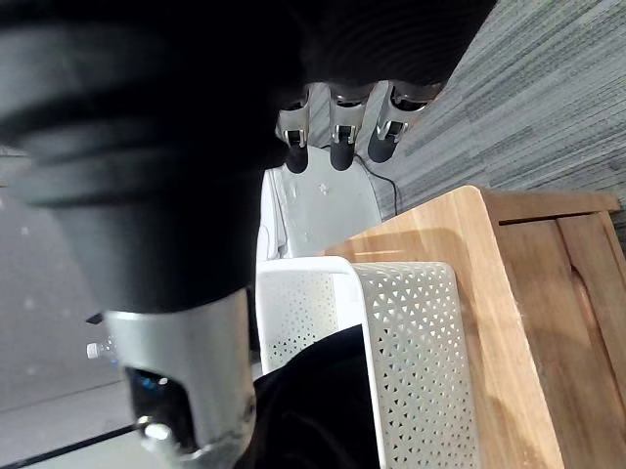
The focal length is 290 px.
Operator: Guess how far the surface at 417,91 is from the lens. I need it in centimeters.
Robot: It's roughly 11 cm from the lens.
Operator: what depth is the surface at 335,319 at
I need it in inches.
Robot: It's about 20 in away.
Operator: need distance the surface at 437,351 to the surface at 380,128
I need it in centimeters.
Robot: They're about 24 cm apart.
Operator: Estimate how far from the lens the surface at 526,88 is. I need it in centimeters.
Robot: Close to 60 cm.
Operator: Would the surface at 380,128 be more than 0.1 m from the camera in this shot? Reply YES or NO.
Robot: YES
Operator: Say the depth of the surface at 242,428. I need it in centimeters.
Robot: It's 8 cm away.
